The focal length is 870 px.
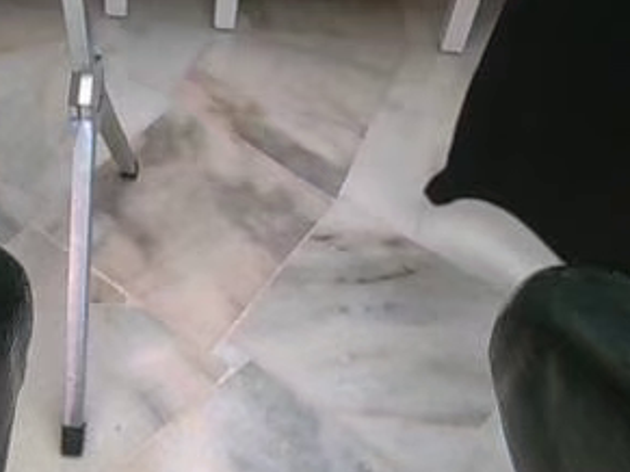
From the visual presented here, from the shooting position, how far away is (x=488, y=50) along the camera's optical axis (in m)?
0.954

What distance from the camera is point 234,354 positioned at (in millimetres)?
966

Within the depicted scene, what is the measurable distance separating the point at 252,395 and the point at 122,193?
36.0 cm

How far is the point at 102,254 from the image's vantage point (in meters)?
1.044

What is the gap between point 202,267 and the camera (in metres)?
1.056

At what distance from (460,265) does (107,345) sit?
462 millimetres

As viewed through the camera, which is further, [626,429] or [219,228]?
[219,228]

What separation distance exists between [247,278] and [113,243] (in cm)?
17.4

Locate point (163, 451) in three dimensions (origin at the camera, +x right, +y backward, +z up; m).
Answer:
(-0.155, -0.859, -0.220)

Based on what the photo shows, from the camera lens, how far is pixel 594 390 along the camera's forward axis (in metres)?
0.085

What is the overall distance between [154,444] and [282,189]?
1.453 ft

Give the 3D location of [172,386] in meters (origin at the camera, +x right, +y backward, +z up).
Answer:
(-0.155, -0.919, -0.163)

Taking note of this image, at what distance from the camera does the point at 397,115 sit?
135.1 cm

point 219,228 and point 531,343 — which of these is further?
point 219,228

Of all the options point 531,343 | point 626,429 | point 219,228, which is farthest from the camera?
point 219,228

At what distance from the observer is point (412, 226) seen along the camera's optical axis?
3.856ft

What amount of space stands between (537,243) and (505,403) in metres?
1.114

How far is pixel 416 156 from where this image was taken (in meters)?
1.282

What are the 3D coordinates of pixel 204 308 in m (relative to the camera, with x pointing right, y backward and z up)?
(-0.131, -1.008, -0.086)

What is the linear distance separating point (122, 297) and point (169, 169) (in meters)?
0.248

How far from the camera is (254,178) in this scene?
119.9 centimetres

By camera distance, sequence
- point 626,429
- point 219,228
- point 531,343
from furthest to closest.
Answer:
point 219,228
point 531,343
point 626,429
